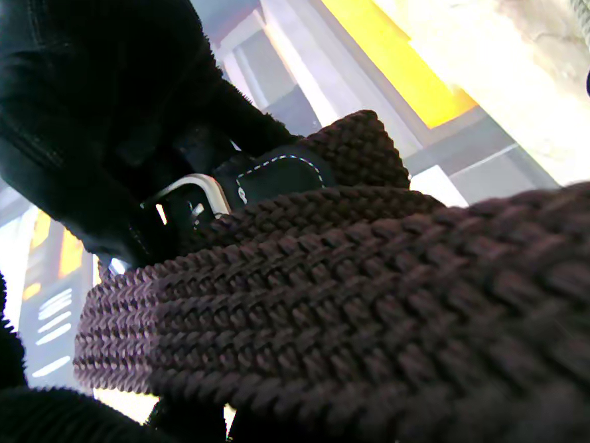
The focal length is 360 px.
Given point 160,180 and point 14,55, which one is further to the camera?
point 160,180

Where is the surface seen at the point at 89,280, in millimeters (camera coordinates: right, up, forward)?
(-362, -104, 610)

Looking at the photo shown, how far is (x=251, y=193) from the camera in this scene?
0.11 m

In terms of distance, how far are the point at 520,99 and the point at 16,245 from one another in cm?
95.5

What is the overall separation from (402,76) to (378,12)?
152 millimetres

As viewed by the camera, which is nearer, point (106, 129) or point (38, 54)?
point (38, 54)

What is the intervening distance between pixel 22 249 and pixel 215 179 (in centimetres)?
85.7

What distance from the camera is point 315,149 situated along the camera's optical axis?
0.332ft

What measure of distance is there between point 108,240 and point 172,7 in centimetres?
9.7

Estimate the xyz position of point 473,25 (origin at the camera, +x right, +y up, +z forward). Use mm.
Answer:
(173, 191, 369)

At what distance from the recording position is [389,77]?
1.798ft

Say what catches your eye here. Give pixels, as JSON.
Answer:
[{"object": "dark brown woven belt", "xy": [358, 296]}]

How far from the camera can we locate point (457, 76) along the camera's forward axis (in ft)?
1.60

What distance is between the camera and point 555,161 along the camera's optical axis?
38.3 cm

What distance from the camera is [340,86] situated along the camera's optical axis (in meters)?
0.58

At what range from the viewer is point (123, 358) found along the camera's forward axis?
0.249ft

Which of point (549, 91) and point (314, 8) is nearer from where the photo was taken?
point (549, 91)

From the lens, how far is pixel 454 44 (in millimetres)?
437
